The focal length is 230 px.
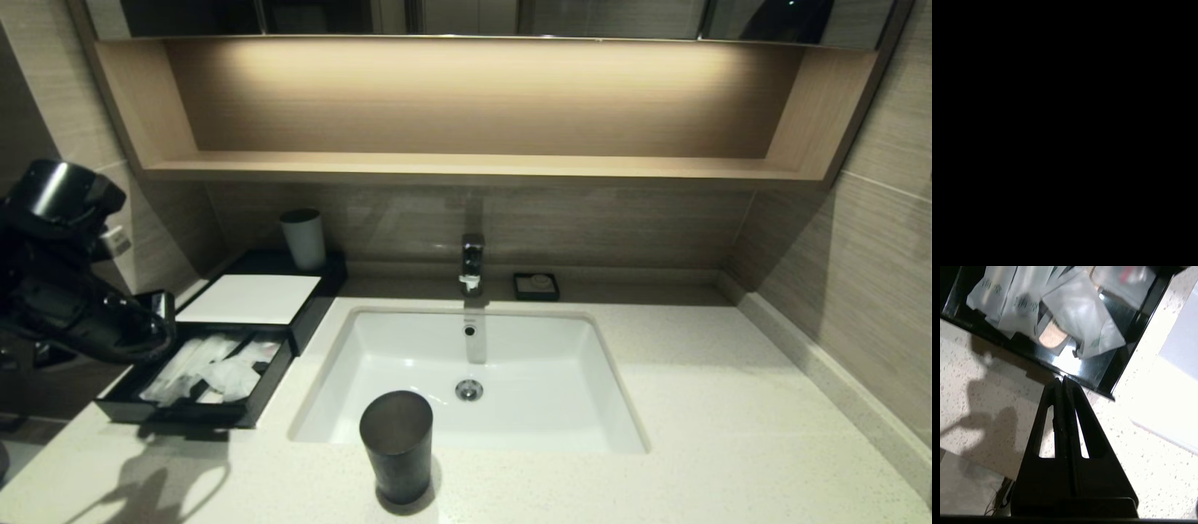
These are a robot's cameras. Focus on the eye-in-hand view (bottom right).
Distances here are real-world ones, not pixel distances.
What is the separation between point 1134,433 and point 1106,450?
0.218 meters

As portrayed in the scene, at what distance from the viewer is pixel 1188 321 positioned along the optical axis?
0.424m

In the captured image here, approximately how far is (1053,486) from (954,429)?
0.759 feet

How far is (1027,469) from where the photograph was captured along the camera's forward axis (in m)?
0.079

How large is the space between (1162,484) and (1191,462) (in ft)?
0.151

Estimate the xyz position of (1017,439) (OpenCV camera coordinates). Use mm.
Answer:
(-63, 54, 277)

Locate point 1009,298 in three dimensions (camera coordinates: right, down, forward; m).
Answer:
(-0.060, -0.098, 0.231)

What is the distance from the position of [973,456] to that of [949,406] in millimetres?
66

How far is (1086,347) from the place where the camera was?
237 millimetres

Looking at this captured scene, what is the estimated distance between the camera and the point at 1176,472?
30.9 centimetres

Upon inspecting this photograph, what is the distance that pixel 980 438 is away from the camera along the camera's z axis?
0.881 ft

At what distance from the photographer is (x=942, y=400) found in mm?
258

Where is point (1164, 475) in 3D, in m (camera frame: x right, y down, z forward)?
(0.120, 0.102, 0.307)

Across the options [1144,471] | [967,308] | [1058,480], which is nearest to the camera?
[1058,480]

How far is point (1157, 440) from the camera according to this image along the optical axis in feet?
0.989

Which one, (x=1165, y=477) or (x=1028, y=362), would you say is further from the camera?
(x=1165, y=477)

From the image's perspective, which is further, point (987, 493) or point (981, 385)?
point (987, 493)

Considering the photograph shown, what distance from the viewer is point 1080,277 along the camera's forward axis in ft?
0.784

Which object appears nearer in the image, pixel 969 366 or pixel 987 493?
pixel 969 366

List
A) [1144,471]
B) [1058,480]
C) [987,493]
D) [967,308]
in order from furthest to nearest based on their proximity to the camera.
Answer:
[987,493] > [1144,471] > [967,308] > [1058,480]

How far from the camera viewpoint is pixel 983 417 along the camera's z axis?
0.876 ft

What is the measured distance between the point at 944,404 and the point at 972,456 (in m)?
0.071

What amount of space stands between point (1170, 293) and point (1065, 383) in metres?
0.231
